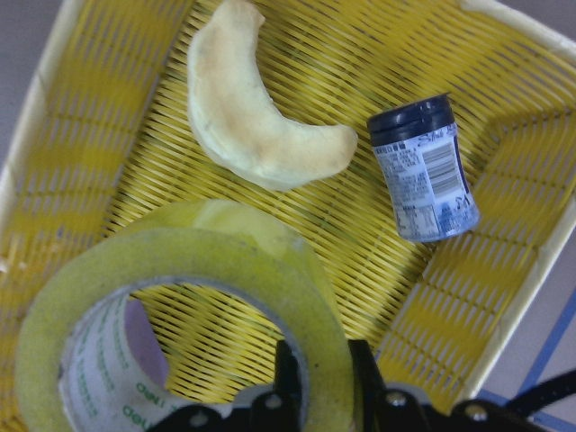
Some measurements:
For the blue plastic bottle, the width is 0.042m.
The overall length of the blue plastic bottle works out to 0.079m.
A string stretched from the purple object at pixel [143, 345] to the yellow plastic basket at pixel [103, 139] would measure 0.139m.
